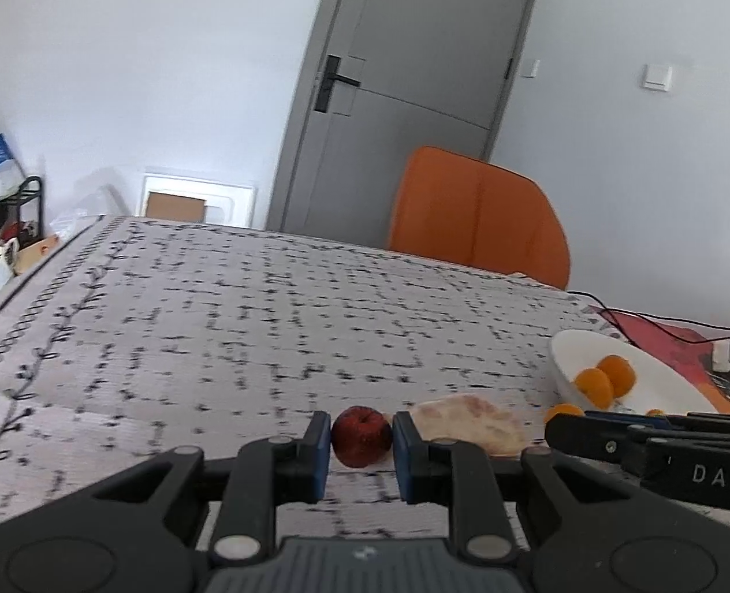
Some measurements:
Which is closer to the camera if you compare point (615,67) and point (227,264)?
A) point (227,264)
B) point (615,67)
A

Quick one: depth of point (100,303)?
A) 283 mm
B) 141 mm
A

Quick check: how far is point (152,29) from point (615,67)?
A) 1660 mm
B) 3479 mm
A

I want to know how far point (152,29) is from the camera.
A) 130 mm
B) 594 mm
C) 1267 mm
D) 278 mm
C

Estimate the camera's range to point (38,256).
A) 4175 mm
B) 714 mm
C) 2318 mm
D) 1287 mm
D

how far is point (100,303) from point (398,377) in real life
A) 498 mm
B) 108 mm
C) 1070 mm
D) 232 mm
D

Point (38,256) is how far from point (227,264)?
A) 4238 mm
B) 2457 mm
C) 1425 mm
C

